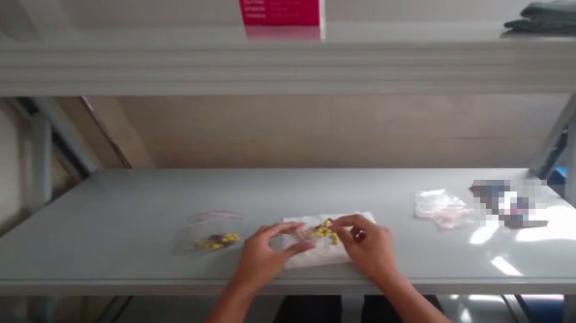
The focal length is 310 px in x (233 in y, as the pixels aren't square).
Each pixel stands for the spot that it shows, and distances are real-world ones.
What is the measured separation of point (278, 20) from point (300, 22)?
30 mm

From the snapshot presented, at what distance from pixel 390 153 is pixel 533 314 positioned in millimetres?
738

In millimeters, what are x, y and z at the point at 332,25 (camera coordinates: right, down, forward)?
(117, -454, 774)

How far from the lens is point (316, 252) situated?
509 mm

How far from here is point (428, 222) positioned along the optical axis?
545mm

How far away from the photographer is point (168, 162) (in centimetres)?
114.9

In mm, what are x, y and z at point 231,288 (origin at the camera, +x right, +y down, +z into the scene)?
(-72, 225, 425)

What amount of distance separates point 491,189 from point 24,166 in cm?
103.0

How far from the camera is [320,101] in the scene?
3.062 feet

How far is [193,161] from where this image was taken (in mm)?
1148

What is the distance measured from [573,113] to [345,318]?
73.1 centimetres

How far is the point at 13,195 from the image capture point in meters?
0.783

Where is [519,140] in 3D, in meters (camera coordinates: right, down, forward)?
(0.801, -0.098, 0.953)

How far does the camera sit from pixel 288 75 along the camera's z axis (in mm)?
884

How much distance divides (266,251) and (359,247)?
136 mm

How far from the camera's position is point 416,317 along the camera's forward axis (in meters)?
0.352

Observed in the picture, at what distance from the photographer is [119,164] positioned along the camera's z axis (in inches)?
41.23
